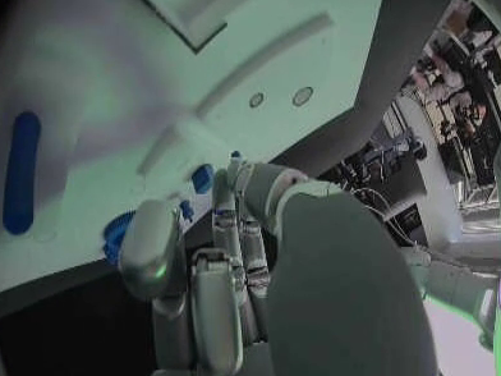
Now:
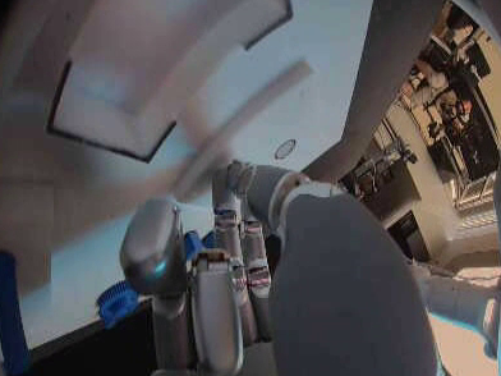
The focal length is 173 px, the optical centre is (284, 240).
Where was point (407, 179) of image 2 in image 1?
[414, 172]
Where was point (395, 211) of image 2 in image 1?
[400, 202]
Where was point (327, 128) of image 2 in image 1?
[342, 87]
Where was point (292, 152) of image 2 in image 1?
[308, 101]
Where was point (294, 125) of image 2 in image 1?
[313, 73]
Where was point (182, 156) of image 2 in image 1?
[215, 73]
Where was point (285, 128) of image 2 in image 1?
[305, 73]
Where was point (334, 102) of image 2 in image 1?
[350, 61]
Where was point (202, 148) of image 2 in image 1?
[233, 70]
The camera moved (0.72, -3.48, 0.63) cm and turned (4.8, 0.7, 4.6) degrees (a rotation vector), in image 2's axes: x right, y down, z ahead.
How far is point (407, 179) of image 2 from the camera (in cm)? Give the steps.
Same point in image 1: (414, 172)
Lens distortion: too large to triangulate
Depth ≈ 126.0 cm
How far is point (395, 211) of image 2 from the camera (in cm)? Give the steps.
Same point in image 1: (400, 202)
Lens distortion: too large to triangulate
Depth ≈ 129.9 cm
